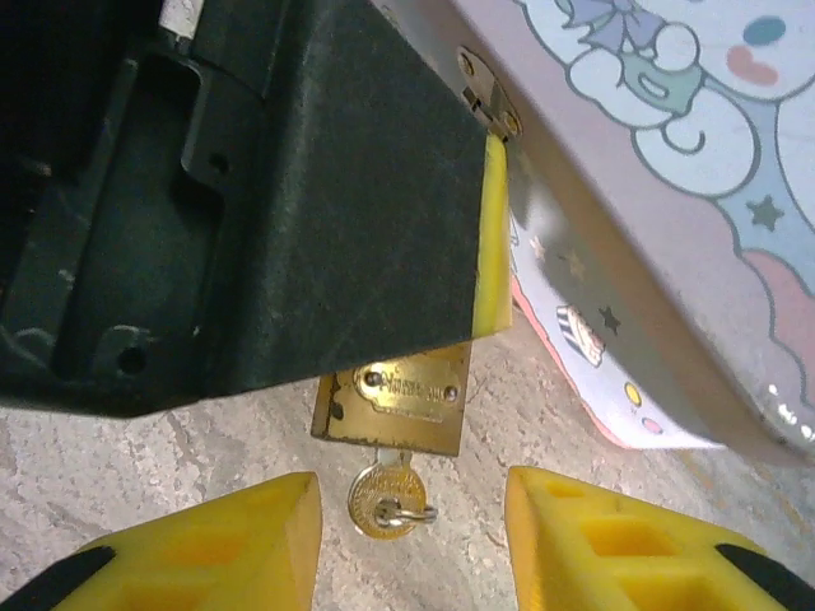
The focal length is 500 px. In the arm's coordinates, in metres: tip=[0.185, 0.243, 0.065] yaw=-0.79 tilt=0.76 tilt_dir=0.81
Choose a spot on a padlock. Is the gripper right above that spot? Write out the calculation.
Padlock: pixel (392, 392)
Spot straight below the gripper: (415, 492)
Offset right in the picture ≈ -0.003 m
Offset up in the picture ≈ 0.018 m
Picture right, in the arm's axes = (cos(yaw), sin(yaw)) = (cos(-0.79), sin(-0.79)) = (0.704, -0.710)
Picture up, in the arm's axes = (-sin(yaw), cos(yaw)) = (0.710, 0.704)
Move = offset right · picture right + offset up · picture up = -0.003 · (0.704, -0.710) + 0.018 · (0.710, 0.704) = (0.011, 0.015) m
New position = tip + move = (0.185, 0.243) + (0.011, 0.015) = (0.196, 0.258) m
Length of the move = √(0.011² + 0.015²) = 0.019 m
Lined up (within 0.02 m)? 0.019 < 0.02, so yes
